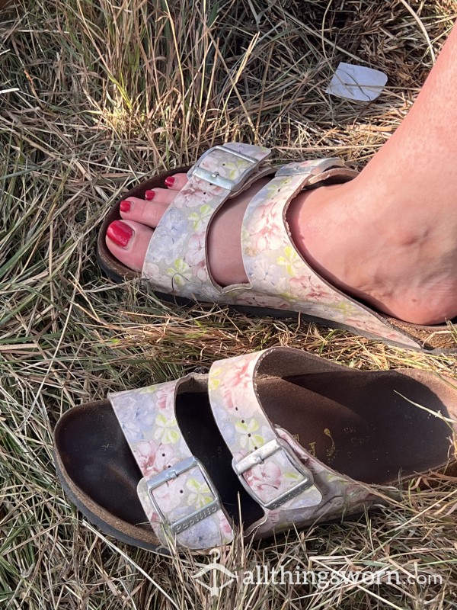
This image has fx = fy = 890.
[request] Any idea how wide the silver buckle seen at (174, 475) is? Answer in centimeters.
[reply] 3.5 centimeters
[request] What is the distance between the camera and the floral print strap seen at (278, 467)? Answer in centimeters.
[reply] 48.7 centimeters
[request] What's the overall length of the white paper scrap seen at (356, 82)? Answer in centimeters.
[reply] 4.1 centimeters
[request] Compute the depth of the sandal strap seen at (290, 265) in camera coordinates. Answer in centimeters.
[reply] 53.5 centimeters
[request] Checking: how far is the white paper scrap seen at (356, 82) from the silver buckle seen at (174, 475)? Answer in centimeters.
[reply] 33.9 centimeters
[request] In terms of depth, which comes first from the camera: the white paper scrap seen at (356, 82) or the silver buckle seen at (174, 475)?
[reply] the silver buckle
